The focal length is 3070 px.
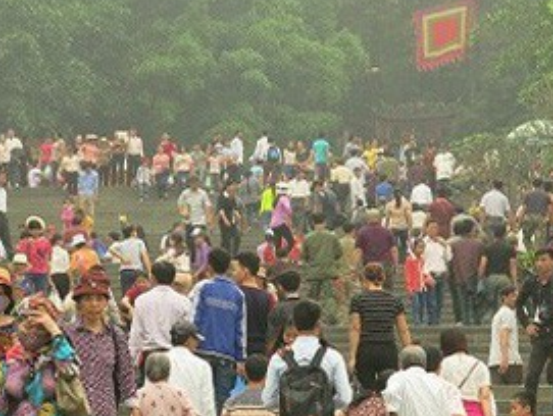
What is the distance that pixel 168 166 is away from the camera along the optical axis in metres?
54.9

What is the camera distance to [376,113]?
7357 cm

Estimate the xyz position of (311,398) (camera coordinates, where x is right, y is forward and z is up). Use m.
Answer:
(0.20, 17.74, -1.10)

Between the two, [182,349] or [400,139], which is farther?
[400,139]

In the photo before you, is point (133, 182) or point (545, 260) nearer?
point (545, 260)

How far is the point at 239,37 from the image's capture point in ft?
221

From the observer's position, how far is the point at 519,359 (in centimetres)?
2452

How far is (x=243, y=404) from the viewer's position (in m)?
18.4

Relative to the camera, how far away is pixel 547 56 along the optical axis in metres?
55.3

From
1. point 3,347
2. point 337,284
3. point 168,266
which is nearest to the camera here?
point 3,347

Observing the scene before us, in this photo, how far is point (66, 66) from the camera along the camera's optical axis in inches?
2577

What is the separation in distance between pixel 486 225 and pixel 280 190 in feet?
29.3

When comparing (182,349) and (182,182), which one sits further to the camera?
(182,182)

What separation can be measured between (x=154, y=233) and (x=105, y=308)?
3315cm

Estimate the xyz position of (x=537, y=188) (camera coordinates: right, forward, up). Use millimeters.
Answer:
(3333, 39150, 247)

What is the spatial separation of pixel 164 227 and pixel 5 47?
1344cm

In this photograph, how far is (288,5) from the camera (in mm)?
68187

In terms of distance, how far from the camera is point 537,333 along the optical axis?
2191cm

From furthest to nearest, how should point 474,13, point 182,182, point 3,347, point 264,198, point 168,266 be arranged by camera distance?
point 474,13
point 182,182
point 264,198
point 168,266
point 3,347

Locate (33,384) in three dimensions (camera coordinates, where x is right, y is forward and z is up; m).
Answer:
(-1.21, 15.40, -0.88)

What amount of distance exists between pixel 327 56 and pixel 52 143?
29.5 feet

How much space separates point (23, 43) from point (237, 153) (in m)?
9.58

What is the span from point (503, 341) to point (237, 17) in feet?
148
